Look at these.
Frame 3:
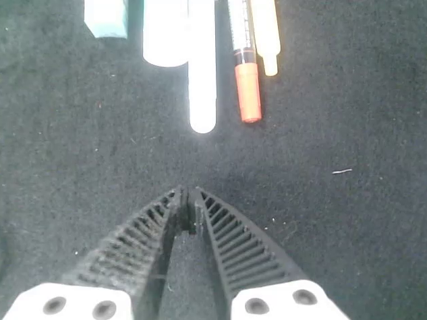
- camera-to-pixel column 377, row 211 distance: 14.1 cm.
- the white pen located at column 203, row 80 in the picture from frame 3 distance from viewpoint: 12.7 cm.
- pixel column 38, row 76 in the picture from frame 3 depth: 14.3 cm.
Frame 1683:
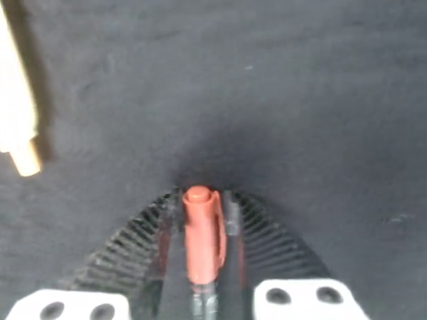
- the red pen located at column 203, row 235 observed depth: 12.0 cm.
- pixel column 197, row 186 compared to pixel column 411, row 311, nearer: Pixel column 197, row 186.
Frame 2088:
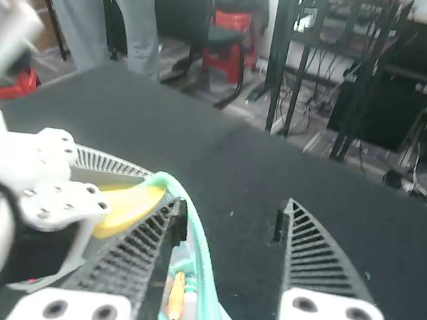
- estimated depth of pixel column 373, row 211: 43.6 cm.
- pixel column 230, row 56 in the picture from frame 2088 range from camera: 207.8 cm.
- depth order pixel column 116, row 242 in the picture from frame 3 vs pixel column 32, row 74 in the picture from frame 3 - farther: Pixel column 32, row 74 in the picture from frame 3.
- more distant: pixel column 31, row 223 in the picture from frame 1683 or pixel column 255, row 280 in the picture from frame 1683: Pixel column 31, row 223 in the picture from frame 1683.
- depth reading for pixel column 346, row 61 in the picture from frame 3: 14.6 cm.
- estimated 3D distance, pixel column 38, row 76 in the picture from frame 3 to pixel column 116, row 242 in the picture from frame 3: 9.8 cm.
